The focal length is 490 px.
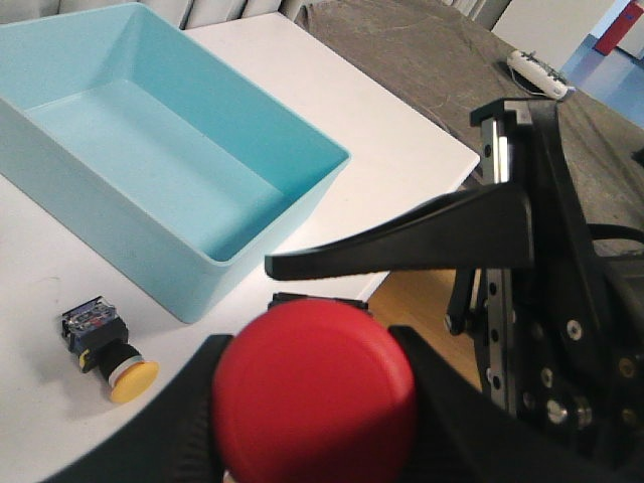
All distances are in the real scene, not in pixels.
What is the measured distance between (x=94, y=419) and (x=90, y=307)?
8.1cm

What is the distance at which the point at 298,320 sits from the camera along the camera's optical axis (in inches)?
3.55

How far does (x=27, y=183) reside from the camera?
0.446m

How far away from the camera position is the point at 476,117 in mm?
186

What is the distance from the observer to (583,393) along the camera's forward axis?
0.519 ft

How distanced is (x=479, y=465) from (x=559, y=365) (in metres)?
0.116

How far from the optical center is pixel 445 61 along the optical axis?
46.14 inches

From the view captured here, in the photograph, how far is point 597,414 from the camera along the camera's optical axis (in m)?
0.154

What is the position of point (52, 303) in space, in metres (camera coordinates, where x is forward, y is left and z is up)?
(0.403, 0.219, -0.068)

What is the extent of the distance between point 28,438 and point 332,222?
0.370 metres

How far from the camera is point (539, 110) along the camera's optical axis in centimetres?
16.8

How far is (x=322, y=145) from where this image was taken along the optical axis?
1.837ft

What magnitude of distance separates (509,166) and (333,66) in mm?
752

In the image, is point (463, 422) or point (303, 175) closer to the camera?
point (463, 422)

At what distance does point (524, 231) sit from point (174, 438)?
128mm

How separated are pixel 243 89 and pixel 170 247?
0.869 ft

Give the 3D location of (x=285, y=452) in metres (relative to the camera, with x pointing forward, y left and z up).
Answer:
(0.085, 0.006, -0.040)

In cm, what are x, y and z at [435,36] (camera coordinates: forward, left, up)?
(126.3, -28.7, 46.5)

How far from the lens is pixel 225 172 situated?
580 millimetres

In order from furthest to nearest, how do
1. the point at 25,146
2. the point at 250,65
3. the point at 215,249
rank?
the point at 250,65
the point at 215,249
the point at 25,146

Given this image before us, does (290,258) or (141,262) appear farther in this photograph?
(141,262)

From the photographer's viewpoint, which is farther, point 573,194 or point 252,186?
point 252,186

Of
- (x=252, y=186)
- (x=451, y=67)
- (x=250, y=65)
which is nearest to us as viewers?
(x=252, y=186)
